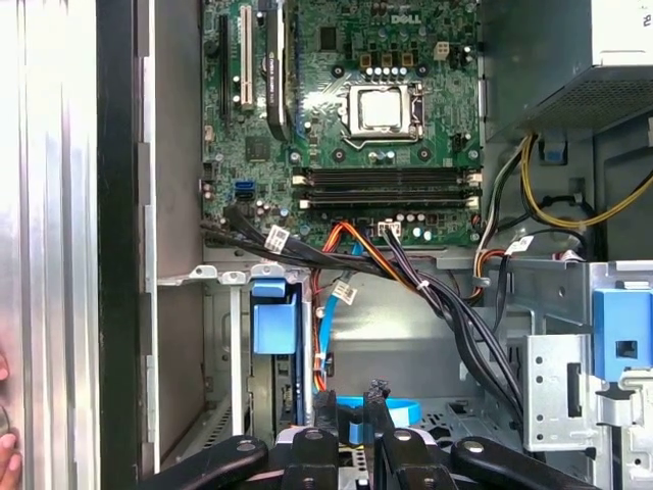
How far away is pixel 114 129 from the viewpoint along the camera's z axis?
0.197 meters

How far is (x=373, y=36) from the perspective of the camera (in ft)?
1.173

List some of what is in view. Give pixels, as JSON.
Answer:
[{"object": "looping light-blue flat cable", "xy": [393, 412]}]

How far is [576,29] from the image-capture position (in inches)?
9.02

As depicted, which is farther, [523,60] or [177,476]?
[523,60]

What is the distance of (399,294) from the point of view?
374 mm

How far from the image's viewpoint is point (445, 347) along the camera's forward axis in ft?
1.225

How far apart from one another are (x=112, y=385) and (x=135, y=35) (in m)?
0.174

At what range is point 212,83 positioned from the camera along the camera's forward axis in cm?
35.7

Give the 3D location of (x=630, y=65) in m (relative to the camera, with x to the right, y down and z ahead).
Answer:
(0.164, -0.099, 0.215)

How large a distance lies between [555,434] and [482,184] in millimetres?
220

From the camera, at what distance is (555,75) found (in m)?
0.251

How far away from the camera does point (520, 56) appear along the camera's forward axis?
29.8 cm

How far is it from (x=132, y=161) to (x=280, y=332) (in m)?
0.114

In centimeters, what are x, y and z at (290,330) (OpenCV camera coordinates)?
(-1.9, 4.3, 21.6)

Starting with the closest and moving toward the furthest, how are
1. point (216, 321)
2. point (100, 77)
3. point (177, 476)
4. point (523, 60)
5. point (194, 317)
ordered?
point (177, 476) → point (100, 77) → point (523, 60) → point (194, 317) → point (216, 321)

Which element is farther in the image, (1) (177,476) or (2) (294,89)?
(2) (294,89)

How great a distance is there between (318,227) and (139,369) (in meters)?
0.194
